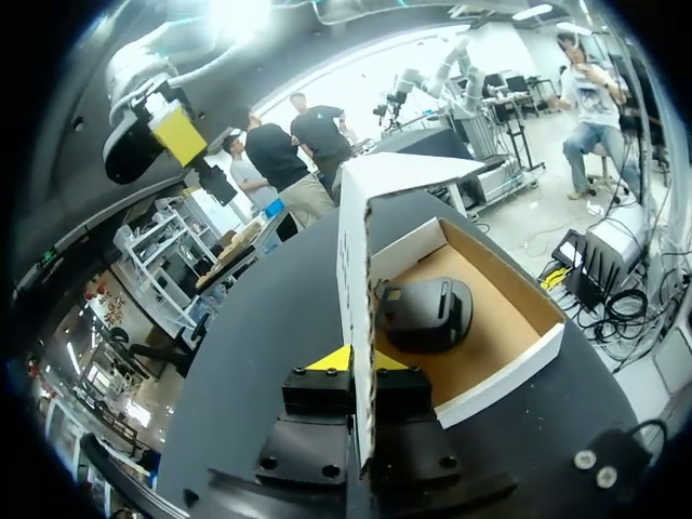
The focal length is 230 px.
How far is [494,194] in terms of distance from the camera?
139.0cm

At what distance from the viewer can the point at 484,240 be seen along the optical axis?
0.250 meters

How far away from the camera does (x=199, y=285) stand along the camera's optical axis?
4.754 ft

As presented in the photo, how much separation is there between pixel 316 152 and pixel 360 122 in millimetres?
2116

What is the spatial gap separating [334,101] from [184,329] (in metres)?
4.176

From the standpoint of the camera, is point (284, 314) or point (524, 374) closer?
point (524, 374)

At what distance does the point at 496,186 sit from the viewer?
1.369 m

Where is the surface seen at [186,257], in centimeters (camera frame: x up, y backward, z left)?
(13.7, -270.1, 251.0)

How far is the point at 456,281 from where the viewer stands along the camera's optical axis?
8.40 inches

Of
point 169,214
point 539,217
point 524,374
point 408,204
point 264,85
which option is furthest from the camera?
point 264,85

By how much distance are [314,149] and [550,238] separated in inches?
88.78

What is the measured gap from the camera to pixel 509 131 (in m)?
1.327

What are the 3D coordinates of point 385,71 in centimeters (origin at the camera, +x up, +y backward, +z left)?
(357.3, -300.1, -54.0)

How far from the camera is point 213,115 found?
311.1cm

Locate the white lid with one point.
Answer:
(356,227)

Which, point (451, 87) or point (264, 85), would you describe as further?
point (264, 85)

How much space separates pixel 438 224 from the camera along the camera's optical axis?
27.7cm

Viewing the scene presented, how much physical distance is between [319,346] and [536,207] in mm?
1718
